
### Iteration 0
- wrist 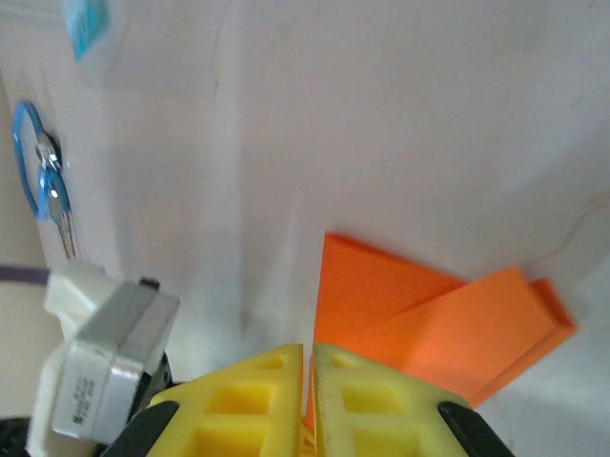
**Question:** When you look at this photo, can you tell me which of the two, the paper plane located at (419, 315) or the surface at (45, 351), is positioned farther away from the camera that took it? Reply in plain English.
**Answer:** When the paper plane located at (419, 315) and the surface at (45, 351) are compared by camera distance, the farther is the surface at (45, 351).

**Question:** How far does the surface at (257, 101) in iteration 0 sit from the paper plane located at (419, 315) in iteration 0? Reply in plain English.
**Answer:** In the real scene, the paper plane located at (419, 315) in iteration 0 and the surface at (257, 101) in iteration 0 are separated by 11.2 centimeters, point to point.


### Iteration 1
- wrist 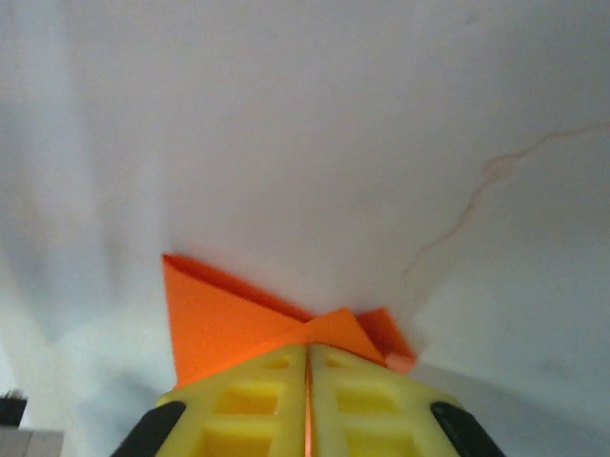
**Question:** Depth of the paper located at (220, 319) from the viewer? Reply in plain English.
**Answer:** The paper located at (220, 319) lies at roughly 11.4 centimeters from the camera.


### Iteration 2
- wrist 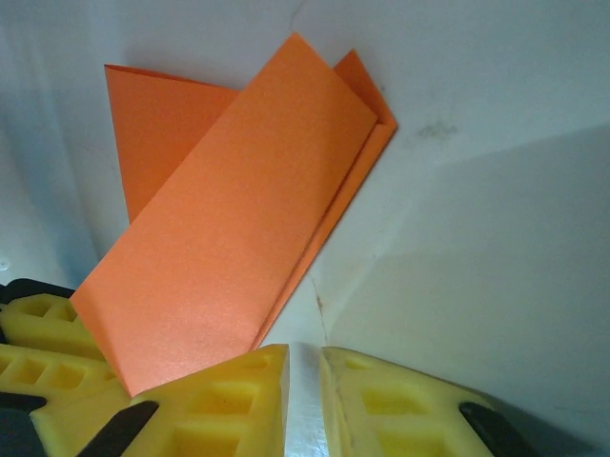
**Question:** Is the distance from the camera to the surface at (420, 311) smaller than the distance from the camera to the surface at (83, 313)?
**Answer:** Yes

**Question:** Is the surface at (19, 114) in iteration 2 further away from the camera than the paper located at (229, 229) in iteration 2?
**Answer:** Yes

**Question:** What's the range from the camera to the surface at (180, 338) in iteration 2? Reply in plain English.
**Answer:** The surface at (180, 338) in iteration 2 appears at a camera distance of 10.3 centimeters.

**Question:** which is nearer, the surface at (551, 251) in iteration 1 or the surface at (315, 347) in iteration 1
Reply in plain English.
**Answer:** Out of the surface at (551, 251) in iteration 1 and the surface at (315, 347) in iteration 1, closest to the camera is the surface at (551, 251) in iteration 1.

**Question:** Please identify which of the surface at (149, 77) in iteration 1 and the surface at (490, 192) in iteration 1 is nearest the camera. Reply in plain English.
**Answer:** For the surface at (149, 77) in iteration 1 versus the surface at (490, 192) in iteration 1, closer to the camera is the surface at (490, 192) in iteration 1.

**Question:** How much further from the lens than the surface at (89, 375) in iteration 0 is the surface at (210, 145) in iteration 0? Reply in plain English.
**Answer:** The distance from the camera to the surface at (210, 145) in iteration 0 exceeds that to the surface at (89, 375) in iteration 0 by 8.3 centimeters.

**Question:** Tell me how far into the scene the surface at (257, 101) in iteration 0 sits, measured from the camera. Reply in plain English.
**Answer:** The image puts the surface at (257, 101) in iteration 0 at a depth of 16.7 centimeters.

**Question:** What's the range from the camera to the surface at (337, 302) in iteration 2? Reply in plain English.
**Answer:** The distance from the camera to the surface at (337, 302) in iteration 2 is 8.2 centimeters.

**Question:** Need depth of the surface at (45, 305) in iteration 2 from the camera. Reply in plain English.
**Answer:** Judging by eye, the surface at (45, 305) in iteration 2 is 15.8 centimeters from the camera.

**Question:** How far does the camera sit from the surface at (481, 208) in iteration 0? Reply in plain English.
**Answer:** The distance between the lens and the surface at (481, 208) in iteration 0 is 10.7 centimeters.

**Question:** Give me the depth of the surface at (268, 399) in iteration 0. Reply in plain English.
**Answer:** The z-distance from the camera to the surface at (268, 399) in iteration 0 is 6.7 centimeters.

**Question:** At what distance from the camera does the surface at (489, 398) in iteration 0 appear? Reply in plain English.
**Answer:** The distance between the lens and the surface at (489, 398) in iteration 0 is 11.5 centimeters.

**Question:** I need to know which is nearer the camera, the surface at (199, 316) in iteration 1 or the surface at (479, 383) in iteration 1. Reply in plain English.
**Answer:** Measured from the camera, the closer of the surface at (199, 316) in iteration 1 and the surface at (479, 383) in iteration 1 is the surface at (479, 383) in iteration 1.

